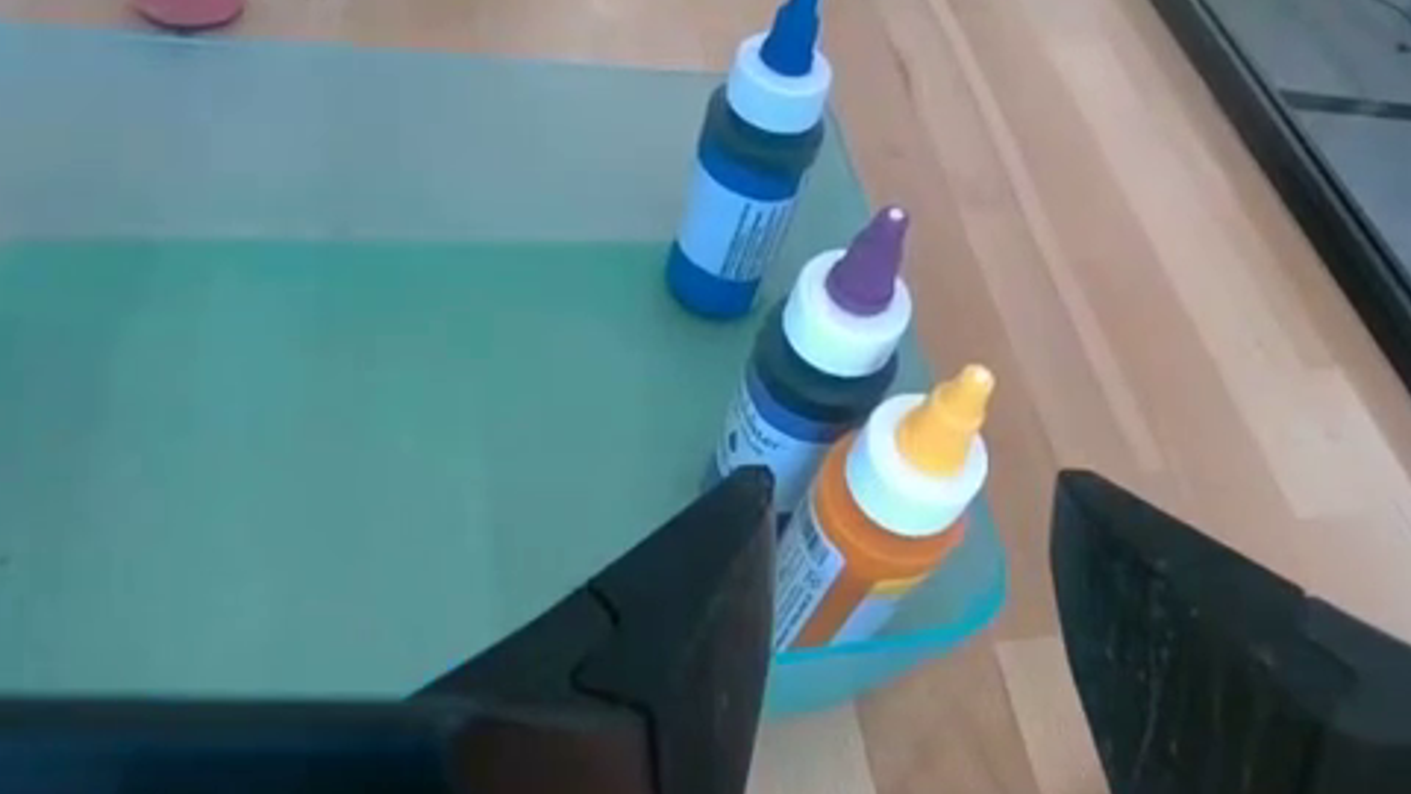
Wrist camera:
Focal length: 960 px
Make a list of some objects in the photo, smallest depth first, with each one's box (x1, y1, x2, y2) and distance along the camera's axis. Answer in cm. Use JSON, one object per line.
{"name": "orange paint bottle", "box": [773, 365, 994, 650], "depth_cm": 19.7}
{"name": "blue paint bottle", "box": [711, 206, 911, 529], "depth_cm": 22.1}

